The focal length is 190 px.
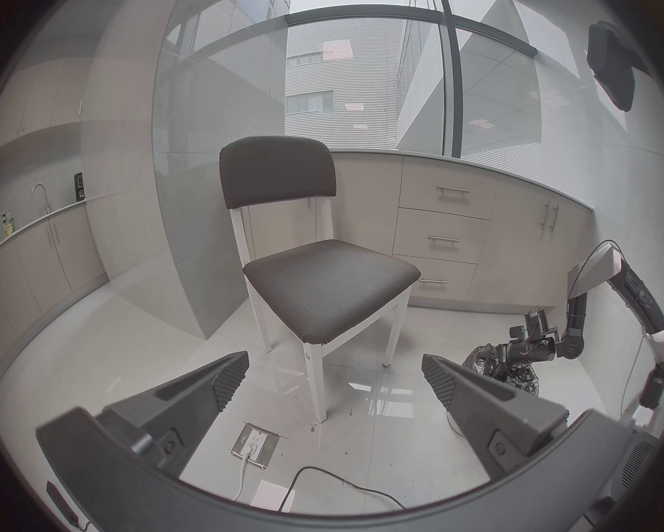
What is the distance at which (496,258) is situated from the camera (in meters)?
0.753

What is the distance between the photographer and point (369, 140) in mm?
1159

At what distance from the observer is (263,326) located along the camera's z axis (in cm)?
67.1

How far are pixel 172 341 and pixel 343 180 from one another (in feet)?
3.720

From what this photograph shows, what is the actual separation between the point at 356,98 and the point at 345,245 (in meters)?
1.169

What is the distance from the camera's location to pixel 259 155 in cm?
44.8

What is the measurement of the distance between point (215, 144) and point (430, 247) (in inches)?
42.65

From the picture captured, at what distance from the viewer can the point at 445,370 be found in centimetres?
7.0

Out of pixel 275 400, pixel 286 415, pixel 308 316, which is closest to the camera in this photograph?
pixel 308 316

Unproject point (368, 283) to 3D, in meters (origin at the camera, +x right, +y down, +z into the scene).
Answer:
(0.080, 0.039, 0.405)

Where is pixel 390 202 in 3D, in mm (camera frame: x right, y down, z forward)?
(257, -277, 773)

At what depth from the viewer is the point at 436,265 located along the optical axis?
0.852 m

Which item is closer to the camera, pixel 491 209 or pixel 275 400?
pixel 275 400

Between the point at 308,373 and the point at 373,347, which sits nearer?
the point at 308,373

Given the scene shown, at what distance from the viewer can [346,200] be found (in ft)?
2.662

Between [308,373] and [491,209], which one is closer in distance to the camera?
[308,373]

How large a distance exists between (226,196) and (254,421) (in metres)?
0.696

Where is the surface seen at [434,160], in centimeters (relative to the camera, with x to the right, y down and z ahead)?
(42.2, -43.6, 64.7)

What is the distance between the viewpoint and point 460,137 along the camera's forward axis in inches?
34.70

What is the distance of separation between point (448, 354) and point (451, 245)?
50.8 centimetres

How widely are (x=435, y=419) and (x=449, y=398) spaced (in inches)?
26.96

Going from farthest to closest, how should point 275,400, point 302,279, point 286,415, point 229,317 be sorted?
point 229,317
point 275,400
point 286,415
point 302,279

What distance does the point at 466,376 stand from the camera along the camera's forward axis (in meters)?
0.061
